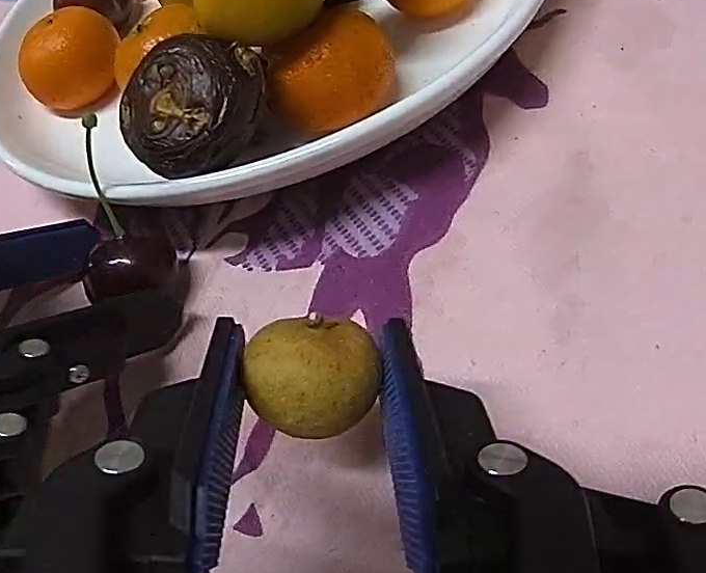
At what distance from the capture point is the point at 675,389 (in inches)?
5.53

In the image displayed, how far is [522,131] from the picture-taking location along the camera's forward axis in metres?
0.194

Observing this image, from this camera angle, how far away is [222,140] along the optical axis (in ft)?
0.536

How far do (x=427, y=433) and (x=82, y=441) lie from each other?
0.124m

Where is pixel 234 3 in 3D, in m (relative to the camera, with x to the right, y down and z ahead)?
(-0.033, -0.078, 0.162)

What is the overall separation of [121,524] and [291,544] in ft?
0.261

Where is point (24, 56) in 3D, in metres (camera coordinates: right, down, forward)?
(-0.136, -0.091, 0.226)

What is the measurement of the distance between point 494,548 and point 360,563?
0.242 feet

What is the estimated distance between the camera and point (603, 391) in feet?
0.481

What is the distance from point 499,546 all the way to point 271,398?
4.9 centimetres

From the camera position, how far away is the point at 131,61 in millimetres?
212

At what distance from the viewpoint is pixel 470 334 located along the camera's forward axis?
0.165 meters

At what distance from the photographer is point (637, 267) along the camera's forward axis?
6.31 inches

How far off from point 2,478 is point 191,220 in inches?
4.65

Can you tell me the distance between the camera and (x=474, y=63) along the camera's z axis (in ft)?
0.550

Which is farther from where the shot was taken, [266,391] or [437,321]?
[437,321]

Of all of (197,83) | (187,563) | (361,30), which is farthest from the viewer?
(361,30)

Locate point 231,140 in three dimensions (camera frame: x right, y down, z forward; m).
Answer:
(-0.032, -0.038, 0.165)

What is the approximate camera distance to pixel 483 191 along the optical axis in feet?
0.611

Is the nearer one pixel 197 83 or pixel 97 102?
pixel 197 83

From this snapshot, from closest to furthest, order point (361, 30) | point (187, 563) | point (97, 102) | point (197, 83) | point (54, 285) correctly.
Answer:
point (187, 563) → point (197, 83) → point (361, 30) → point (54, 285) → point (97, 102)

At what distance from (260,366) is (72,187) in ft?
0.351
